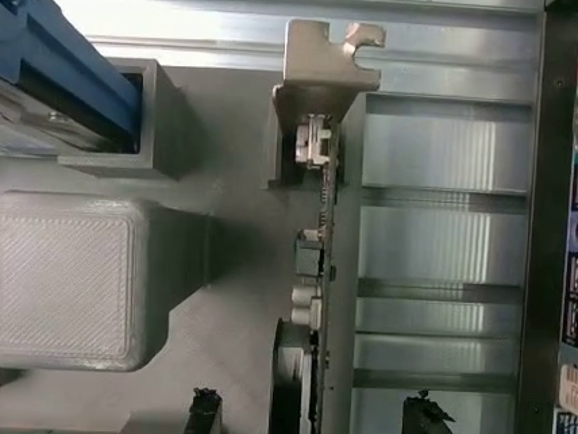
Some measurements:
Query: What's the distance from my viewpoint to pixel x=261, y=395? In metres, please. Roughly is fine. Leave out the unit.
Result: 0.22
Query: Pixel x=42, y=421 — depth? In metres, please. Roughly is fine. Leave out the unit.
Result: 0.22
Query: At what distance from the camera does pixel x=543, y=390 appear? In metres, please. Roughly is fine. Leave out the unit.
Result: 0.21
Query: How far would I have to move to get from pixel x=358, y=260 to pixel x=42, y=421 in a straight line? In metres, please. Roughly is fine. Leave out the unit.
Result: 0.15
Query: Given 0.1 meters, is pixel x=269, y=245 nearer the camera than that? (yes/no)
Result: no
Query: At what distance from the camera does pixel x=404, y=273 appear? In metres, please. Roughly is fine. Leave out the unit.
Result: 0.23
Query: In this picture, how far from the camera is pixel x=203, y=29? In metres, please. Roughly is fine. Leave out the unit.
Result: 0.23
